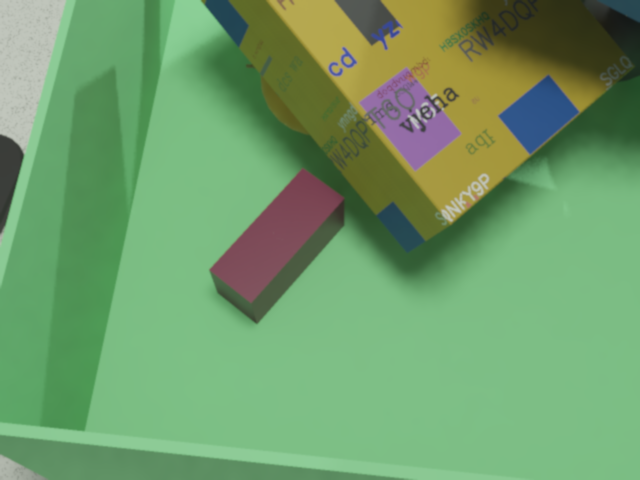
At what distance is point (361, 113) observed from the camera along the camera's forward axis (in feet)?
1.557

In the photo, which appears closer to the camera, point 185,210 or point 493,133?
point 493,133

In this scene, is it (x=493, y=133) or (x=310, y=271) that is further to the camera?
(x=310, y=271)

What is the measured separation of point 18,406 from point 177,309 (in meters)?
0.152

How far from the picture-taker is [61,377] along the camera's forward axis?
0.493 m

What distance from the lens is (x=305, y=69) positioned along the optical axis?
1.606 ft

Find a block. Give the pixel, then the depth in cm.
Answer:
[279, 245], 54.4 cm

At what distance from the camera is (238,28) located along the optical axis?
519 millimetres

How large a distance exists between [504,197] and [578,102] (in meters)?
0.099

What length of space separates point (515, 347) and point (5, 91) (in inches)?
15.31

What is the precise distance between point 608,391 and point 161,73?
363 millimetres

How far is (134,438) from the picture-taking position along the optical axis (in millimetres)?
375

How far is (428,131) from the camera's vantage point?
0.483 m

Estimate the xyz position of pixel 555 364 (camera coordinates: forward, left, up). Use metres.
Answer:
(0.553, -0.142, -0.075)

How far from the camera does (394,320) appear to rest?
56.7 cm

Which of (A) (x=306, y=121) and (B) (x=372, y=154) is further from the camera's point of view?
(A) (x=306, y=121)

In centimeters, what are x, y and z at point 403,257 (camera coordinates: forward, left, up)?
(58.3, -5.3, -1.1)

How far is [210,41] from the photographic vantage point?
651 mm
